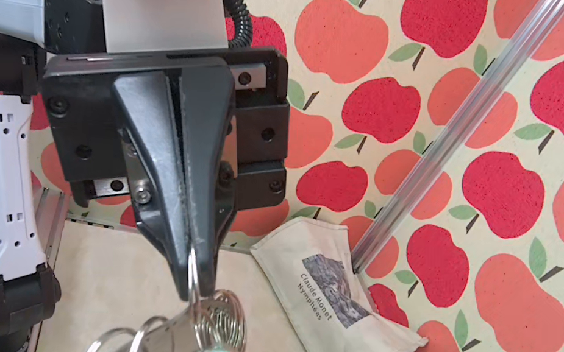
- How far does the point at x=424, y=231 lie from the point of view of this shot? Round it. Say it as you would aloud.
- ninety-seven centimetres
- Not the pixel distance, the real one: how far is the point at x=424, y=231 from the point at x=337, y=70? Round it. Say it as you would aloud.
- forty-three centimetres
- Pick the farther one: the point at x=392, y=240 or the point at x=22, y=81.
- the point at x=392, y=240
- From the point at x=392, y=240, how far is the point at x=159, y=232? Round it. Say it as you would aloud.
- ninety-six centimetres
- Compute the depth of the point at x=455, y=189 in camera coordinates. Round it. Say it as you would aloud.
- ninety-three centimetres
